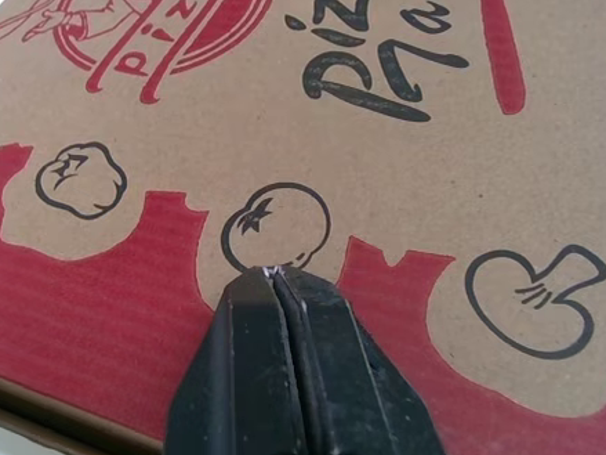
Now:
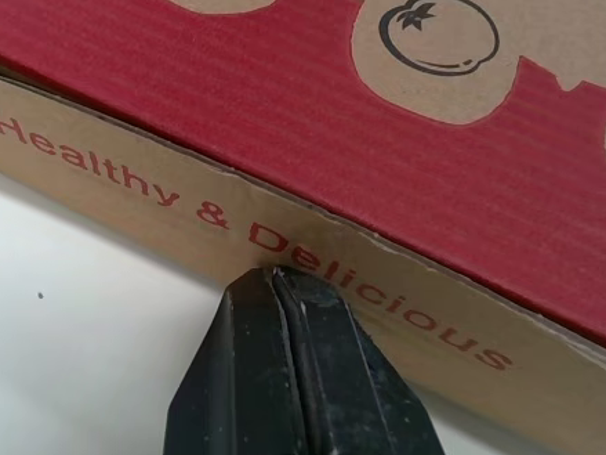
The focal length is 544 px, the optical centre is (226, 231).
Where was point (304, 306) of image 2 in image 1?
on the gripper
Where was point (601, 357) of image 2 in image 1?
out of view
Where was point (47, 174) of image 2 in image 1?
hidden
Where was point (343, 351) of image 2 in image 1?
on the gripper
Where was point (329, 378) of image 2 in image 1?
on the gripper
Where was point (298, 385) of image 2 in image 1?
on the gripper
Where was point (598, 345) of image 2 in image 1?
out of view
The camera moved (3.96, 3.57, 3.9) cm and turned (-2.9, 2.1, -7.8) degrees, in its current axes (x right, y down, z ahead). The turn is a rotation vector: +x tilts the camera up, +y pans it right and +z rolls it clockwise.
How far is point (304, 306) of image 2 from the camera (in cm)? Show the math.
Match in image 1: it moves with the camera, so can't triangulate
Depth by eye ~ 8.0 cm
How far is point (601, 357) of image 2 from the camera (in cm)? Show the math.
Match in image 1: out of view, so can't triangulate
Depth by eye ~ 7.3 cm
